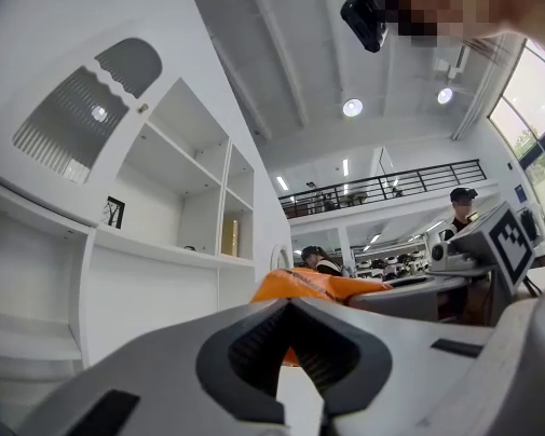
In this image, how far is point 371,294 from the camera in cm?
11.6

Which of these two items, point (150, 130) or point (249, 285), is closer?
point (150, 130)

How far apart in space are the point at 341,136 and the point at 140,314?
5323 mm

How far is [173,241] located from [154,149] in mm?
384

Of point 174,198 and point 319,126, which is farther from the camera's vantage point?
point 319,126

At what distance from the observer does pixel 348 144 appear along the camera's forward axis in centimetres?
418.9

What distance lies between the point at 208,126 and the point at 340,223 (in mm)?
3801

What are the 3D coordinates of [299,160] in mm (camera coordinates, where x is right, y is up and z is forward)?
(779, 1686, 4541)

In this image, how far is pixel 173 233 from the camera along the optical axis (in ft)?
2.149

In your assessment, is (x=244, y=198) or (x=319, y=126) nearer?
(x=244, y=198)

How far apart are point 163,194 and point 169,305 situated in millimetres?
468

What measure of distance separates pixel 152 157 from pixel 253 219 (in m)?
0.554

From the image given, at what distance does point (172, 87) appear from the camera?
499 mm

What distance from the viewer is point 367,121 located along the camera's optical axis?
4.122 meters

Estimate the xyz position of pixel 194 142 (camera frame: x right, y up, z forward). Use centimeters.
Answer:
(-41.8, 40.4, 78.6)

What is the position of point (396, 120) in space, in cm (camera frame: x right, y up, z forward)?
(380.4, 304.4, 382.0)

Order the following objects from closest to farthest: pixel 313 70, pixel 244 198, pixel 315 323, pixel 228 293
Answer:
pixel 315 323, pixel 228 293, pixel 244 198, pixel 313 70

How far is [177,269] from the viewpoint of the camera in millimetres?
630

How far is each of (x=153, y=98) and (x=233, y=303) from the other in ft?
3.014

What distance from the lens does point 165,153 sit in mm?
473

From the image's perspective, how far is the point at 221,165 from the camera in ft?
2.378

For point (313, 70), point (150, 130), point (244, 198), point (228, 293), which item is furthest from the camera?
point (313, 70)

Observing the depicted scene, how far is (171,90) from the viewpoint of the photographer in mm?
505
